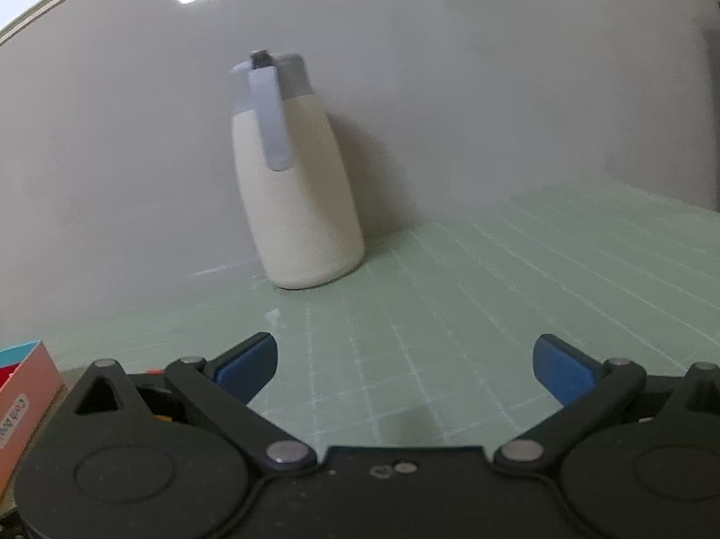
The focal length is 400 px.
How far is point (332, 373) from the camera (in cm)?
28.2
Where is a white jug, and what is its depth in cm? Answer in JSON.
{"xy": [292, 180], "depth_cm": 39.8}
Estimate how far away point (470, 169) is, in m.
0.579
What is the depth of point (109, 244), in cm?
49.3
